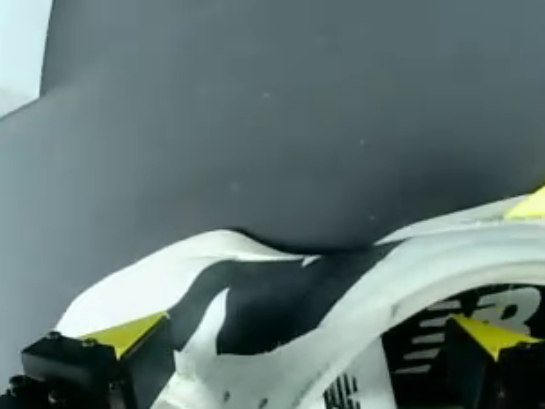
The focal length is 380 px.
From the lens, the spot at pixel (110, 160) is about 0.227 m away.
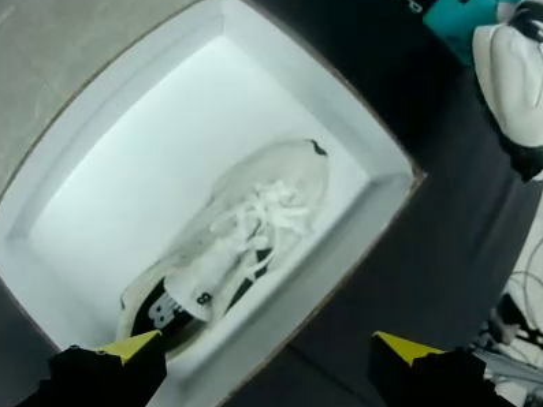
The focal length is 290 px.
From the lens, the spot at pixel (241, 231) is about 0.238 m away.
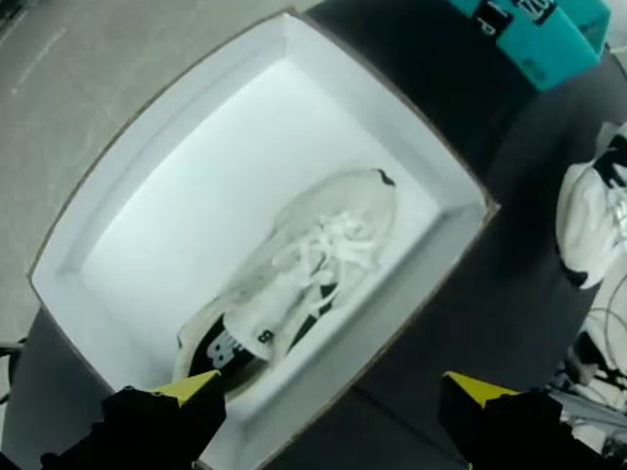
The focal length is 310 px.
From the lens, the spot at pixel (105, 71) is about 1.024 m away.
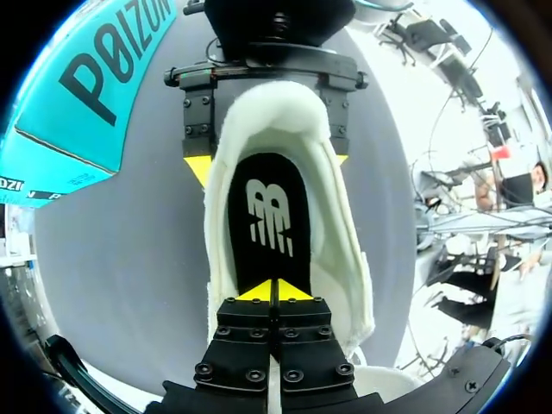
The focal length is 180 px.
From the lens, the spot at pixel (259, 312) is about 0.076 m away.
